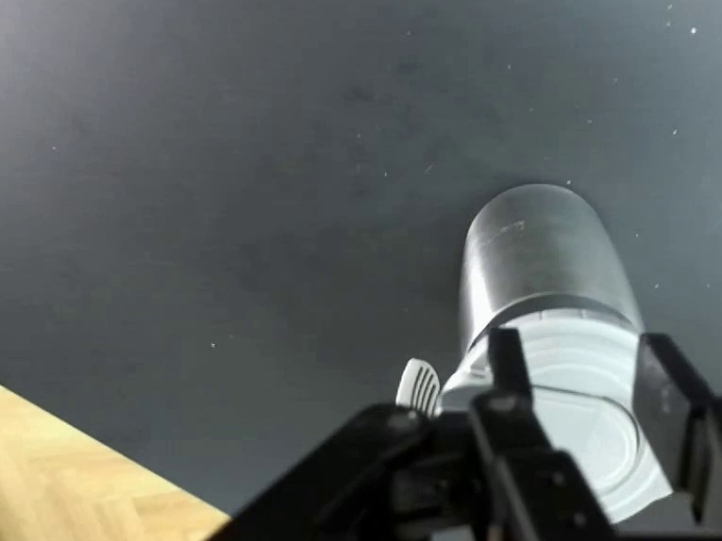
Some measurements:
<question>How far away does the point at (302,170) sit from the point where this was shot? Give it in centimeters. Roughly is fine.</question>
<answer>48</answer>
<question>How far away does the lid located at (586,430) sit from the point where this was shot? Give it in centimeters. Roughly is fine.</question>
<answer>23</answer>
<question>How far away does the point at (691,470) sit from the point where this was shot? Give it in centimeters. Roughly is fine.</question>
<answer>13</answer>
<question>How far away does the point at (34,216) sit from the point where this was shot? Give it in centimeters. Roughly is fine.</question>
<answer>53</answer>
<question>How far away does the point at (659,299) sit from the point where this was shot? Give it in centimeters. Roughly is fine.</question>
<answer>46</answer>
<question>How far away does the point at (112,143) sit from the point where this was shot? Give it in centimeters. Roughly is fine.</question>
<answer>50</answer>
